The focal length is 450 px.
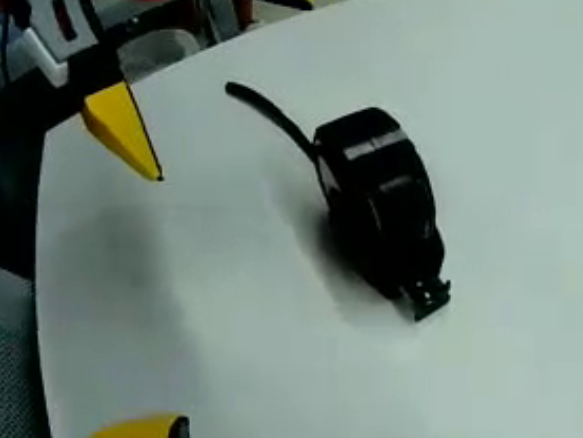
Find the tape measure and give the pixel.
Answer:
(382,205)

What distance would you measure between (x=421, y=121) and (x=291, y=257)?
156 mm

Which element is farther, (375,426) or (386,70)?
(386,70)

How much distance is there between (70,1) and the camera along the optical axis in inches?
6.87

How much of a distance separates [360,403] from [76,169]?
1.117ft

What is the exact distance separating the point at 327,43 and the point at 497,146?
0.734 ft

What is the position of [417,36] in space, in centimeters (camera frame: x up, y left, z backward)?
(19.1, -12.4, -42.3)

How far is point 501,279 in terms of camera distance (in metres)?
0.24

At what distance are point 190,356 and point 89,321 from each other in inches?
3.55

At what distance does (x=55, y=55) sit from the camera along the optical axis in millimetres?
177

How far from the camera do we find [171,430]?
102mm

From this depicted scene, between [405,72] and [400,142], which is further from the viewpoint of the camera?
[405,72]

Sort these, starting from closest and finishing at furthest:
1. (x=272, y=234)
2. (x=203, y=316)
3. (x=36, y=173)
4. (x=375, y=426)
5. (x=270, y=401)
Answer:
(x=375, y=426) < (x=270, y=401) < (x=203, y=316) < (x=272, y=234) < (x=36, y=173)

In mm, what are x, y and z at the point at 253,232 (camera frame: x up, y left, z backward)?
(-9, 26, -305)

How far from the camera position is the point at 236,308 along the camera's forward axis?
27.1 centimetres

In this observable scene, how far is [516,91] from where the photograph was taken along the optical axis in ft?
1.13

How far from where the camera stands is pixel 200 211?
328mm

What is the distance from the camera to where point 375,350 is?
0.23 metres
